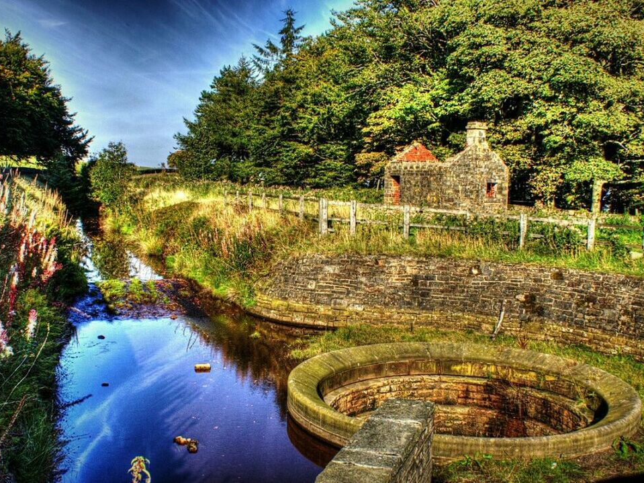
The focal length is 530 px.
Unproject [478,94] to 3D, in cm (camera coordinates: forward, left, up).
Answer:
(2281, -672, 631)

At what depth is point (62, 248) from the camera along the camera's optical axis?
44.3 ft

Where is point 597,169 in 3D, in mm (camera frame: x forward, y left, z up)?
(21424, -11118, 2901)

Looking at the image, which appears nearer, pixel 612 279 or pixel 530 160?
pixel 612 279

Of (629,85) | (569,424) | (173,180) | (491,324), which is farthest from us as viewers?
(173,180)

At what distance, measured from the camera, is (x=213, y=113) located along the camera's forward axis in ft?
153

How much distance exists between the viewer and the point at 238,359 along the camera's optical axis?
1143 centimetres

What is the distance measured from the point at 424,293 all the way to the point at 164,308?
291 inches

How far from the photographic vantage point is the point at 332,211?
20.0 m

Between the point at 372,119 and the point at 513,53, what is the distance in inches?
336

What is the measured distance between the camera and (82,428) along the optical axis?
779cm

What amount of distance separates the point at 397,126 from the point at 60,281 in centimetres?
1923

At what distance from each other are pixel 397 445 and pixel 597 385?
231 inches

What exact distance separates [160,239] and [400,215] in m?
12.2

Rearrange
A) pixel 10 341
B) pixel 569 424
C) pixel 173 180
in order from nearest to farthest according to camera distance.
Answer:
pixel 10 341 < pixel 569 424 < pixel 173 180

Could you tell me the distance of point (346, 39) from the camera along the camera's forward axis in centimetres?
3212

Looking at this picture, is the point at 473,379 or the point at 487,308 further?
the point at 487,308

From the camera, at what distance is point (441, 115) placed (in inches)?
1007

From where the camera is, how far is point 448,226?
46.9 feet

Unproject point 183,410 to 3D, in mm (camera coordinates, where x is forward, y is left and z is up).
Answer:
(8750, 2269, -2765)

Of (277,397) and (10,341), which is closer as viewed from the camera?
(10,341)

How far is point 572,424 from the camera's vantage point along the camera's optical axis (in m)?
7.84

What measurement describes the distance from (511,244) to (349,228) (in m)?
4.62
